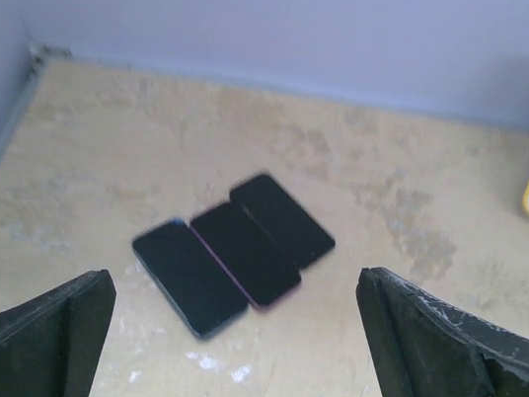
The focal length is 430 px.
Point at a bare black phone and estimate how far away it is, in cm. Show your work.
Position in the image: (301, 238)
Edges: (244, 182), (320, 257)
Apparent span = √((320 - 244)² + (257 - 182)²) = 107 px
Physical span ≈ 14.2 cm
Distance = focal length · physical span / apparent span = 430 · 14.2 / 107 = 57.1 cm
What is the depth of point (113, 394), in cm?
40.6
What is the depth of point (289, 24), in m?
0.644
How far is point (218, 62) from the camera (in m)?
0.702
